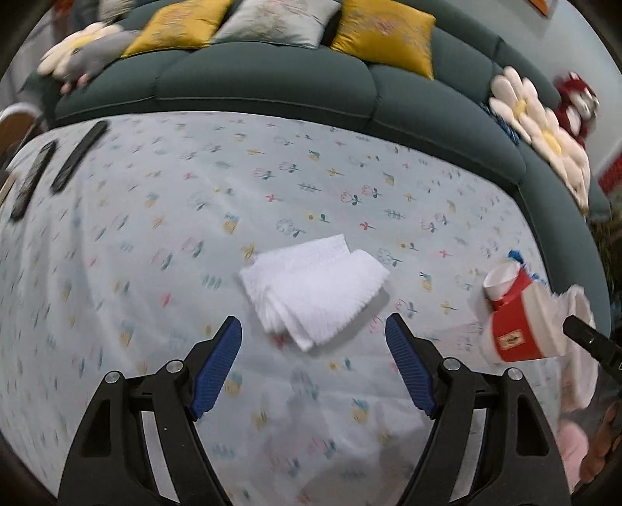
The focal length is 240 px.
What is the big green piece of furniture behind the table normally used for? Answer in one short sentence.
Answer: It is normally used for sitting or lounging on.
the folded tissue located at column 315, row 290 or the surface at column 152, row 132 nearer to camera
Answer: The folded tissue located at column 315, row 290
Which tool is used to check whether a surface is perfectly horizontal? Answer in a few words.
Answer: A spirit level
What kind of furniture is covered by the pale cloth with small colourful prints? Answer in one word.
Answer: Table
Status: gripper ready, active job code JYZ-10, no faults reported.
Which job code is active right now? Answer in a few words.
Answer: Job code JYZ-10
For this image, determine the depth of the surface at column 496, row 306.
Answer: 20.3 cm
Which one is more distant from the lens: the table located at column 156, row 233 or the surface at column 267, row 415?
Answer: The table located at column 156, row 233
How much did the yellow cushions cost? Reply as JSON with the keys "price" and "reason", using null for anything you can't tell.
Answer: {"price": null, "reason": "The price can't be told from the photo."}
